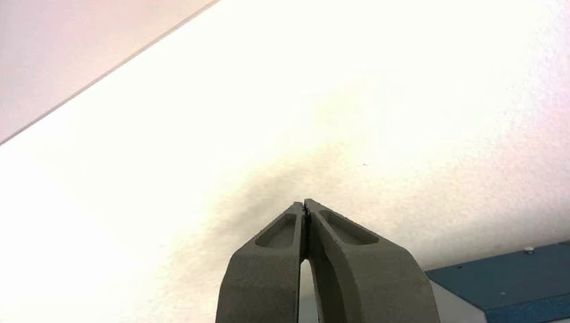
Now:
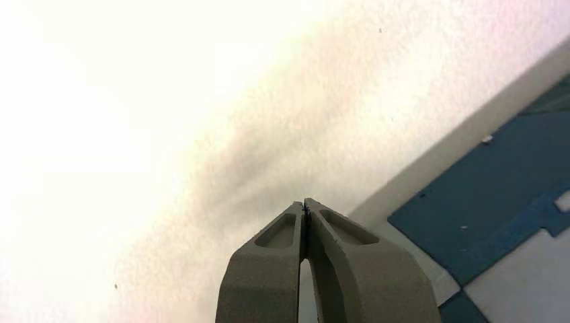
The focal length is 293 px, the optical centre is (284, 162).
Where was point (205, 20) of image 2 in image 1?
[232, 154]
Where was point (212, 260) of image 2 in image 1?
out of view
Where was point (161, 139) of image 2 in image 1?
[185, 245]
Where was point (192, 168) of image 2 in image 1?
[208, 272]
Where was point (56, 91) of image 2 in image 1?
[107, 198]
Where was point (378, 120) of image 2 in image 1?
hidden
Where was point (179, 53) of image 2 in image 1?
[209, 177]
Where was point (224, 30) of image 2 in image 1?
[246, 163]
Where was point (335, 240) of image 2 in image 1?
on the gripper
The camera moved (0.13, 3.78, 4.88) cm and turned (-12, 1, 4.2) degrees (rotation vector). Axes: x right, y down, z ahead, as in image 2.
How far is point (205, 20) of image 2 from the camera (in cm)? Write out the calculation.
Same point in image 1: (232, 154)
Lens distortion: small
With the camera's turn undone = (232, 154) rotated by (12, -1, -4.2) degrees = (222, 95)
Parallax in y = 95 - 20 = 75 px
Pixels from centre = 95 - 162 = -67 px
Depth = (focal length * move down - pixels from centre * move ahead) / parallax = (293 * 3.78 - (-67) * 4.88) / 75 = (1107.54 - (-326.96)) / 75 = 1434.5 / 75 = 19.1 cm
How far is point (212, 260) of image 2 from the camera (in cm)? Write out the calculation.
Same point in image 1: out of view, so can't triangulate
Estimated depth ~ 19.6 cm
